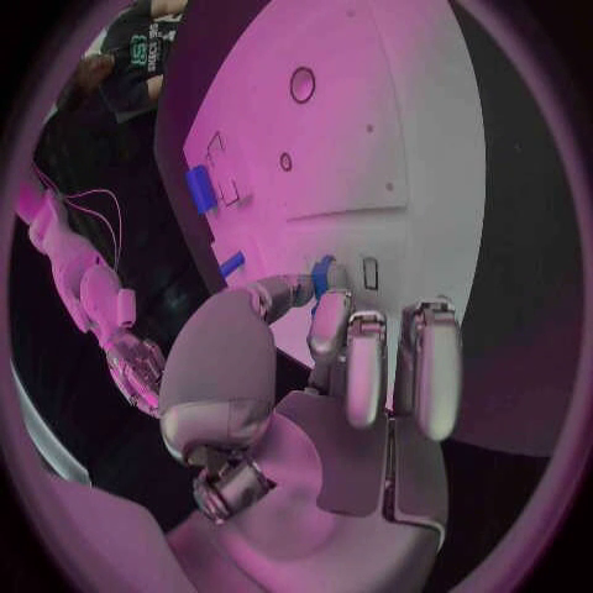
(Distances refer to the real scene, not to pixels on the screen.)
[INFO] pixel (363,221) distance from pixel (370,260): 0.024 metres
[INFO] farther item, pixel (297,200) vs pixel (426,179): pixel (297,200)
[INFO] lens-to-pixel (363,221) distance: 0.110 metres
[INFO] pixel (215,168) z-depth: 0.169 metres
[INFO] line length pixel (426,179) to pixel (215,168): 0.215 metres
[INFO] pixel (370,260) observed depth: 0.119 metres
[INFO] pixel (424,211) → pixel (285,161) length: 0.108 metres
